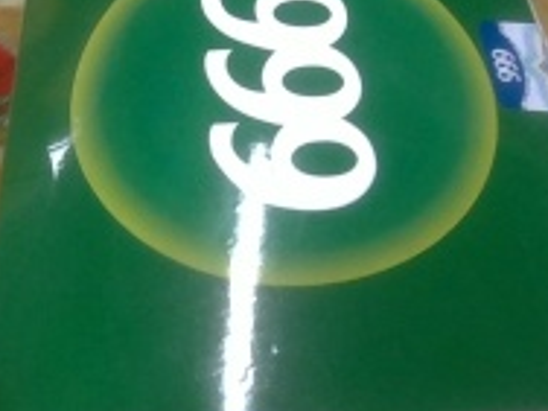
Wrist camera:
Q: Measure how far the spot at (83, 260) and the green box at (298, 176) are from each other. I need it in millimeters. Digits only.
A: 24
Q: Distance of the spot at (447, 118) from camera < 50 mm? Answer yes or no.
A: No.
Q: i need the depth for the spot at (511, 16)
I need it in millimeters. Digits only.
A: 80
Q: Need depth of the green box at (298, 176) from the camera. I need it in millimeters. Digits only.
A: 66
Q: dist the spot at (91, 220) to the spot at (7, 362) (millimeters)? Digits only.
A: 16
